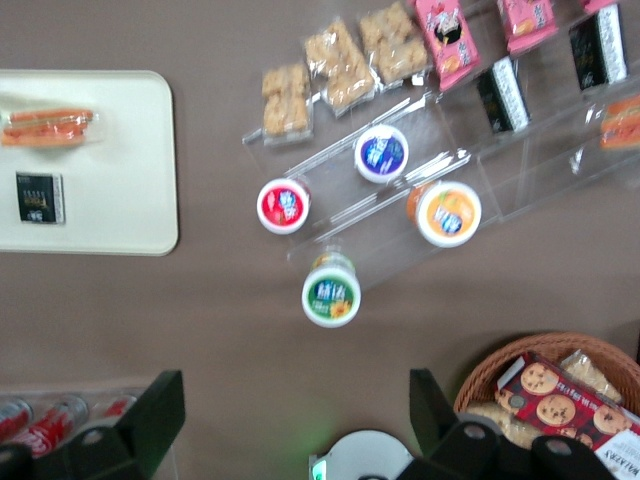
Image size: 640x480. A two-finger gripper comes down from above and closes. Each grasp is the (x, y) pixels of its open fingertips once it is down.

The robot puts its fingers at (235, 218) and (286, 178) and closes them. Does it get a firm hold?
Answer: No

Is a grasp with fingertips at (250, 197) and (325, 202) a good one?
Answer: Yes

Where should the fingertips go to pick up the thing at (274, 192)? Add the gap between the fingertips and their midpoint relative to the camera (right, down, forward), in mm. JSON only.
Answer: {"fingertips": [[269, 174], [304, 234]], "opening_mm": 78, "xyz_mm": [-42, -41, 435]}

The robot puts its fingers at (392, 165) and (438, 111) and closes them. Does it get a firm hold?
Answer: No

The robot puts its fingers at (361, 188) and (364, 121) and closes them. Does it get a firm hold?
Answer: Yes

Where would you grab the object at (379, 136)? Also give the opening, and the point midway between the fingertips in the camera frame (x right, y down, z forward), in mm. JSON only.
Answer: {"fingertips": [[337, 146], [417, 136]], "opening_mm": 87, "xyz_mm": [58, -108, 419]}

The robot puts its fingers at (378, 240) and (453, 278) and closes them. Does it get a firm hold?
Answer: No

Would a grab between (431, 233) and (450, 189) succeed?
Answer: No

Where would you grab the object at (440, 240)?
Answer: [[424, 249], [457, 173]]

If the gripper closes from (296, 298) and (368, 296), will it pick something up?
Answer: Yes

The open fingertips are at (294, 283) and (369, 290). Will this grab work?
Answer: Yes

